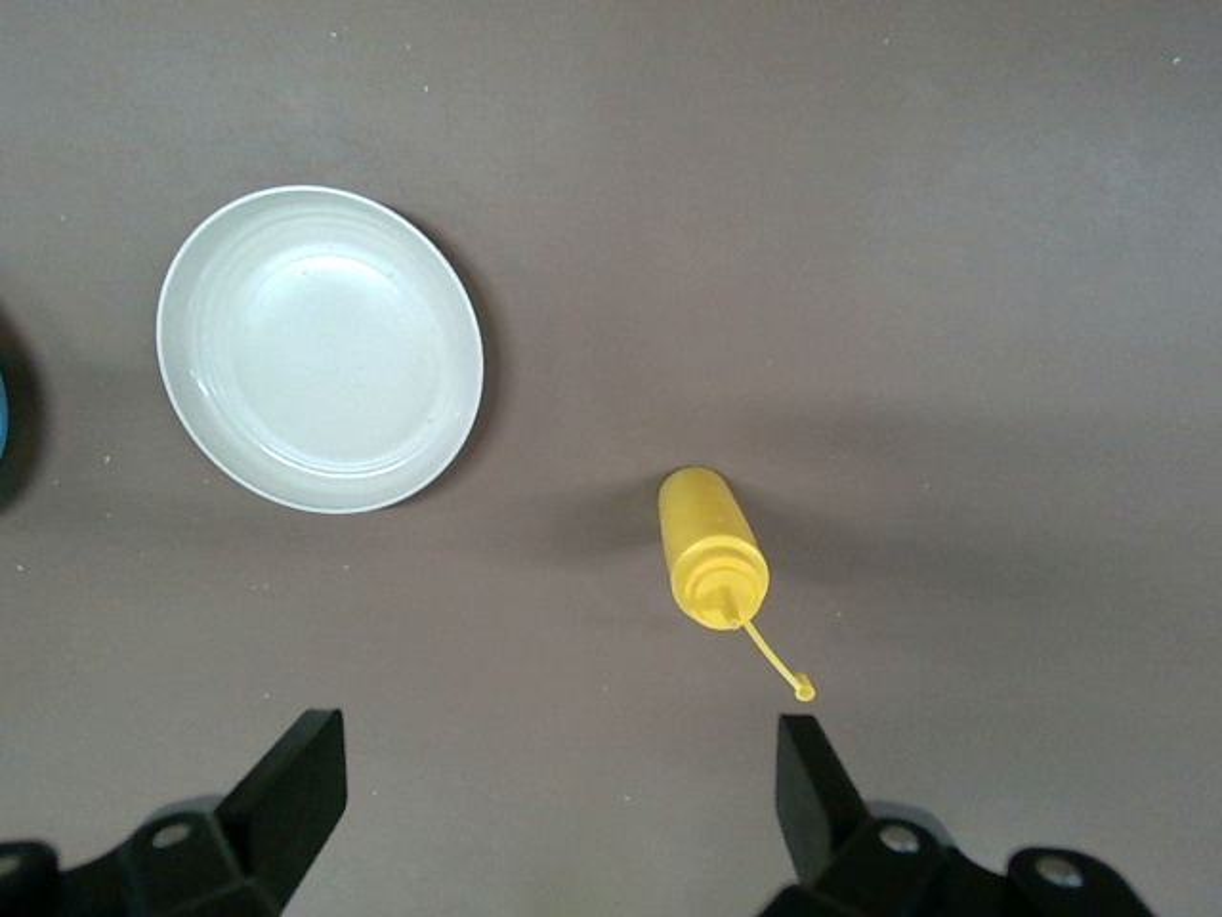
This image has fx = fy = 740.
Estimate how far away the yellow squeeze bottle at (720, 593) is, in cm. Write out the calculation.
Physical size ≈ 4.5 cm
Endpoints: (683, 608), (768, 575)
Apparent size = √((768 − 683)² + (608 − 575)²) = 91 px
Distance from the camera = focal length × physical size / apparent size = 740 × 4.5 / 91 = 36.6 cm
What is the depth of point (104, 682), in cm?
53.7
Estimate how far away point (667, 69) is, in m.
0.424
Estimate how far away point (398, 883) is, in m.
0.582
